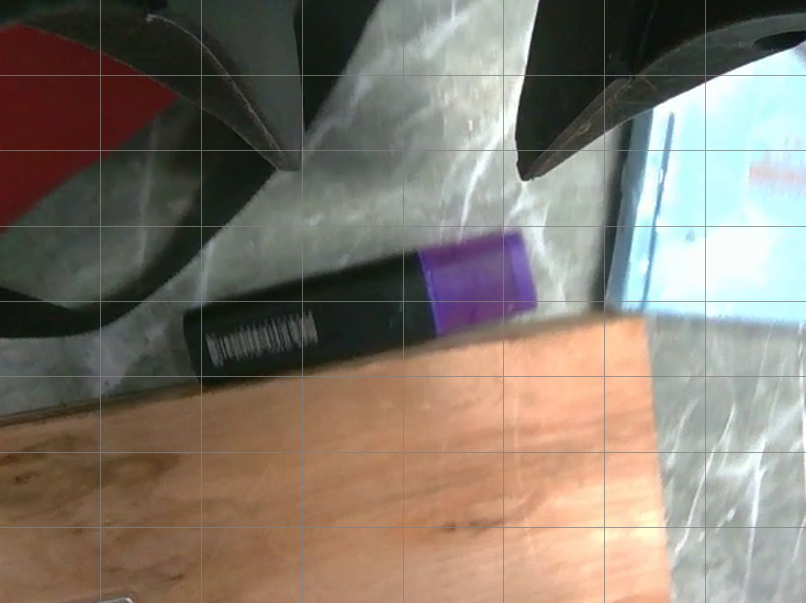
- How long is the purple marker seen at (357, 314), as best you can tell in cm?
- About 10.6 cm
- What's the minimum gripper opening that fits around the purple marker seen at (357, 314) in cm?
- About 2.7 cm
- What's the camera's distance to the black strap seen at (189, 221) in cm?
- About 20.1 cm
